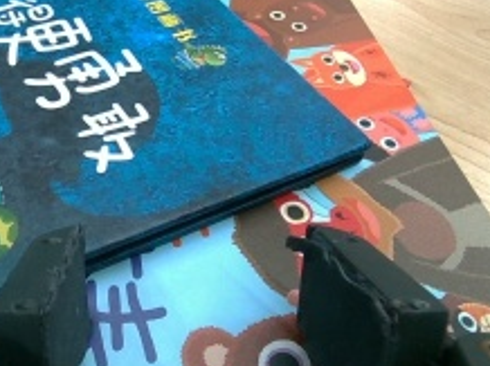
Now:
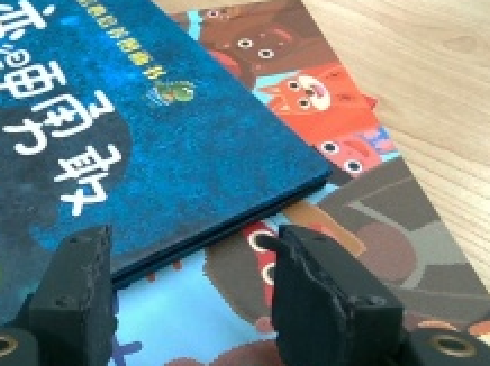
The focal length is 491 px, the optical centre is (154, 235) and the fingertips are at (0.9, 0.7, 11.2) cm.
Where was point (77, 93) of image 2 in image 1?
[103, 50]
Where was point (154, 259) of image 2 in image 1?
[181, 223]
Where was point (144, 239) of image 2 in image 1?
[174, 200]
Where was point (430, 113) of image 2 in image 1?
[462, 100]
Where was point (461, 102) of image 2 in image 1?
out of view
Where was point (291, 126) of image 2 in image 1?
[327, 98]
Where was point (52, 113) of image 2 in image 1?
[77, 68]
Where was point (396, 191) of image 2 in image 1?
[434, 171]
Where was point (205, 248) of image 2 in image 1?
[235, 216]
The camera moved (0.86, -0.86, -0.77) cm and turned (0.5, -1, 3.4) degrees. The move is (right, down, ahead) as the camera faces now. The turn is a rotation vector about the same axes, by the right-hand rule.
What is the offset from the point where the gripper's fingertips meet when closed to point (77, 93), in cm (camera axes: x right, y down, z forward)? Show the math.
Same point in image 1: (103, 50)
Lens distortion: small
With the camera's turn undone = (103, 50) rotated by (-0.5, 1, -3.4) degrees = (101, 58)
Shift in y = 58 - 93 = -35 px
Pixels from centre = 58 - 235 = -177 px
Depth = (focal length * move down - pixels from centre * move ahead) / shift = (491 * (-0.86) - (-177) * (-0.77)) / (-35) = (-422.26 - 136.29) / (-35) = -558.55 / (-35) = 16.0 cm
Right of the camera = (x - centre x) * depth / focal length = (77 - 154) * 16.0 / 491 = -2.5 cm
Down from the camera = (y - centre y) * depth / focal length = (93 - 235) * 16.0 / 491 = -4.6 cm
Offset = (right, down, depth) - fingertips = (-2.5, -4.6, 16.0) - (0.9, 0.7, 11.2) = (-3.4, -5.3, 4.8) cm
If I closed now, would that point be between the fingertips? no
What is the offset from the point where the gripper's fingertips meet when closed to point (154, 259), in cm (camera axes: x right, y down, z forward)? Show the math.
Same point in image 1: (181, 223)
Lens distortion: small
With the camera's turn undone = (181, 223) rotated by (-0.5, 1, -3.4) degrees = (189, 225)
Shift in x = 189 - 154 = 35 px
Pixels from centre = 189 - 154 = 35 px
Depth = (focal length * move right - pixels from centre * move ahead) / shift = (491 * 0.86 - 35 * (-0.77)) / 35 = (422.26 - (-26.95)) / 35 = 449.21 / 35 = 12.8 cm
Right of the camera = (x - centre x) * depth / focal length = (154 - 154) * 12.8 / 491 = 0.0 cm
Down from the camera = (y - centre y) * depth / focal length = (259 - 235) * 12.8 / 491 = 0.6 cm
Offset = (right, down, depth) - fingertips = (0.0, 0.6, 12.8) - (0.9, 0.7, 11.2) = (-0.9, -0.1, 1.6) cm
If I closed now, would that point be between the fingertips? no
